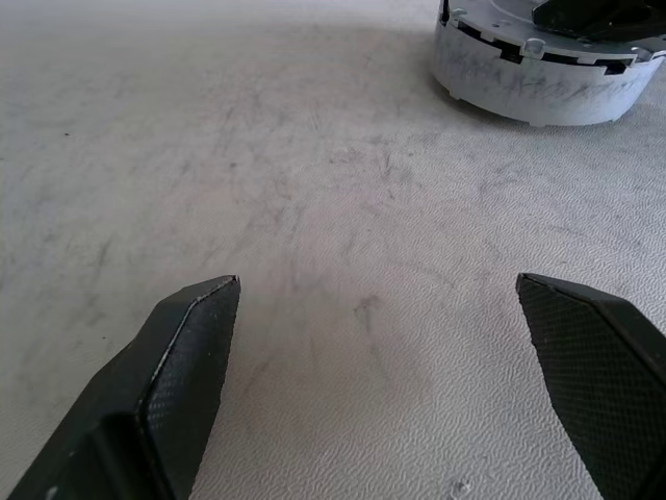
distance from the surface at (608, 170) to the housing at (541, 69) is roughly 4.5 centimetres
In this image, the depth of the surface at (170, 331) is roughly 6.8 centimetres.
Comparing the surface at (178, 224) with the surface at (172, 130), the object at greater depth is the surface at (172, 130).
